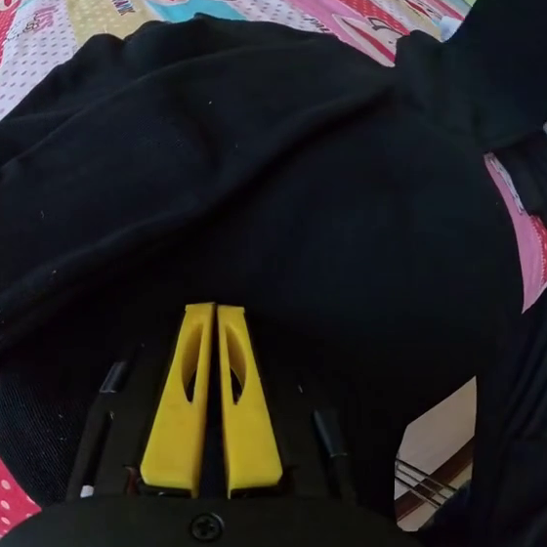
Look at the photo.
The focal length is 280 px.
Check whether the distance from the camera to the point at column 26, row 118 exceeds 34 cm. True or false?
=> False.
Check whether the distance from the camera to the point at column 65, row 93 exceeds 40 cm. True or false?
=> False.
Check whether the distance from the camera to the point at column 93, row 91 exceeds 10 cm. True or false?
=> True.
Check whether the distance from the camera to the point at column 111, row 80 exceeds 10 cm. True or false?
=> True.
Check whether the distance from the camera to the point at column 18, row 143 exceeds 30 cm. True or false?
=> False.
